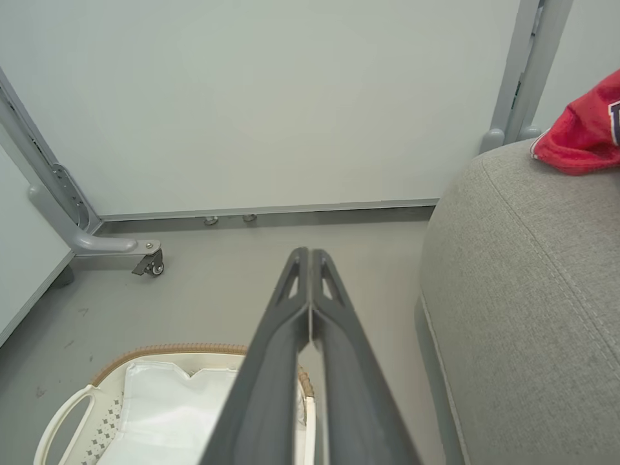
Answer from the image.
Question: So how far is point (141, 110) from the seat at (564, 310), in mm?
Answer: The 3D distance between point (141, 110) and the seat at (564, 310) comes to 730mm.

Question: Quick one: depth of point (141, 110), in mm?
Answer: In camera coordinates, point (141, 110) has a depth of 630mm.

Question: i need the depth for point (237, 356)
(Unit: mm)
Answer: Point (237, 356) sits 416mm from the camera.

Question: Along the viewing direction, how far away is point (95, 382), in mm?
Answer: The distance between the lens and point (95, 382) is 391mm.

